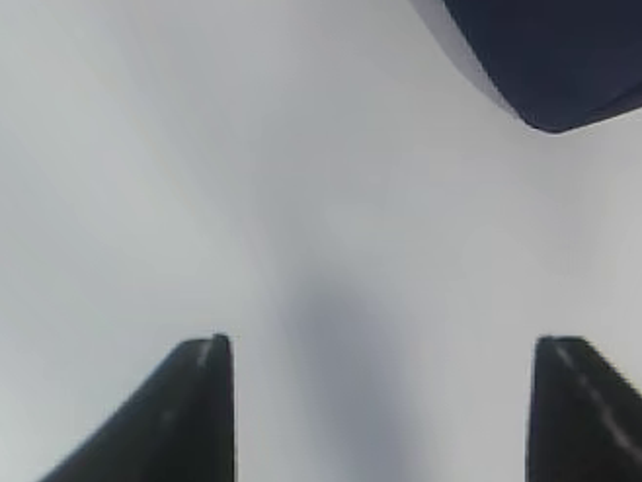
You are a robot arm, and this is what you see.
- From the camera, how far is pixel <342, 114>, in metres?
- about 0.272 m
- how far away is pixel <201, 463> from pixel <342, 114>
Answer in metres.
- about 0.181 m
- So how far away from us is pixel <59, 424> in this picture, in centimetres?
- about 25.3 cm
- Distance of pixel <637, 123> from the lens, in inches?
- about 11.6 in
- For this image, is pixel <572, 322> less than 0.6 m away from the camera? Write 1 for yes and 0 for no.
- 1
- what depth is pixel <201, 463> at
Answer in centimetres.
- about 10.2 cm
